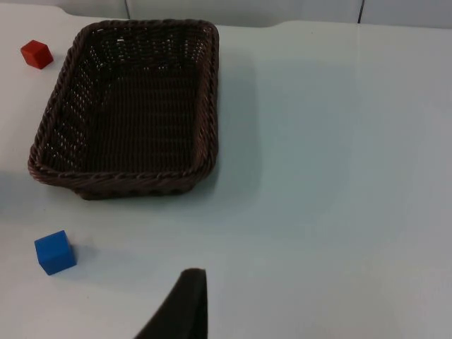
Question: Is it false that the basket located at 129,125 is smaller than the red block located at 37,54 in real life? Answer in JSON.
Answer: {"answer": "yes"}

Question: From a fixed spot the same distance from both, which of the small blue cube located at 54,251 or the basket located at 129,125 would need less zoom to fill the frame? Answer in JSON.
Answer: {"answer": "the basket"}

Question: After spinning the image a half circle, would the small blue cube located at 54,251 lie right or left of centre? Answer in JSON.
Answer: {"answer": "right"}

